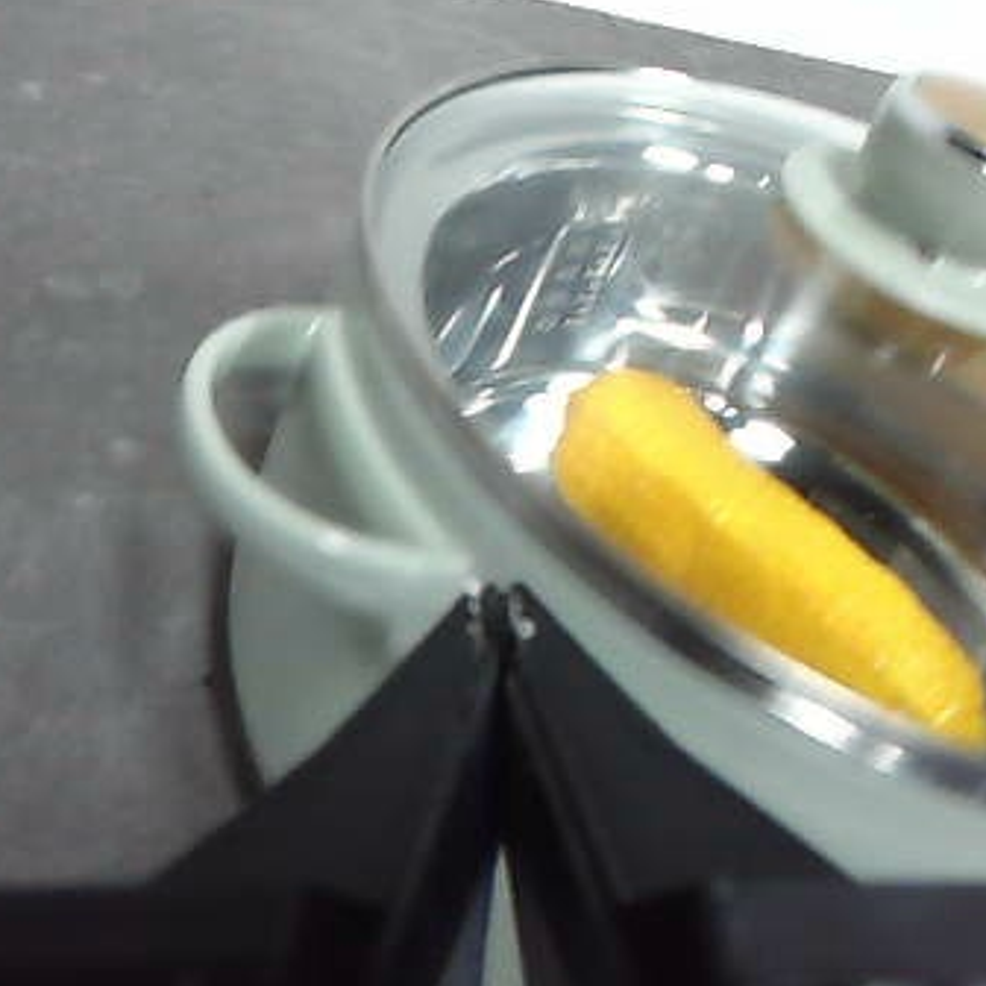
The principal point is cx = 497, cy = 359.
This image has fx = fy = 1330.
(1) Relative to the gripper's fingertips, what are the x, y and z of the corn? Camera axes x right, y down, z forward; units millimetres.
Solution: (38, 0, 202)
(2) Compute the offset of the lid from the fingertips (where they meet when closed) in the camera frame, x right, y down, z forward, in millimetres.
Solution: (76, -39, 130)
